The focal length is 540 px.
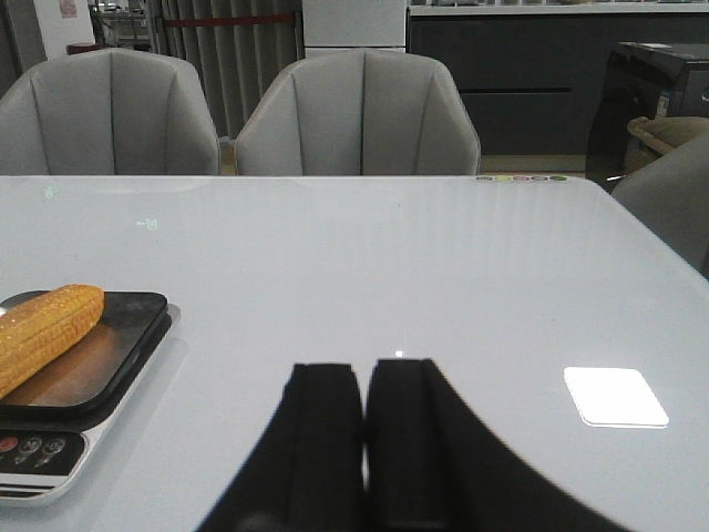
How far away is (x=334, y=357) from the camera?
1.427 feet

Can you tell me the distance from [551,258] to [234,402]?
0.37m

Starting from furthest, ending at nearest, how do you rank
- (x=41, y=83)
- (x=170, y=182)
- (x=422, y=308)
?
(x=41, y=83) → (x=170, y=182) → (x=422, y=308)

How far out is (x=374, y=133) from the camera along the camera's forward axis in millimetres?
1132

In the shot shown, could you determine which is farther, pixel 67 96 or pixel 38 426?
pixel 67 96

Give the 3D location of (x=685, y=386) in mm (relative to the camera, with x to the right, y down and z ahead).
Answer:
(241, 96, 397)

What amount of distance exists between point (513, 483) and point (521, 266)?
0.52m

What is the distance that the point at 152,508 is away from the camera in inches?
12.18

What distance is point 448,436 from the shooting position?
8.5 centimetres

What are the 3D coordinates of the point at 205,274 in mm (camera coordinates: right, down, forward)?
(-152, 22, 572)

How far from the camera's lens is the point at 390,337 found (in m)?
0.46

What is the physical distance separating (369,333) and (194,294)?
18.4cm

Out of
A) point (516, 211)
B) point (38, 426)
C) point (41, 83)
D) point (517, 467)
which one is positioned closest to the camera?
point (517, 467)

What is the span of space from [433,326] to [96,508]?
0.28 meters

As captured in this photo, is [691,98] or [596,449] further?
[691,98]

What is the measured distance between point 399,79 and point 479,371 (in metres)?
0.81

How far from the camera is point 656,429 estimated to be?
36.0 centimetres

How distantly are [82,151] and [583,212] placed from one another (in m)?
0.98

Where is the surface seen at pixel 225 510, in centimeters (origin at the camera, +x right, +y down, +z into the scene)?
(-1.6, 3.3, 7.1)

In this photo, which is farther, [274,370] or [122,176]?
[122,176]

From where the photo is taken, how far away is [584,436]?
35.5 centimetres

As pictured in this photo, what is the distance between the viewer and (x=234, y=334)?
468mm

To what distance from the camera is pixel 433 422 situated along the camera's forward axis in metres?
0.09
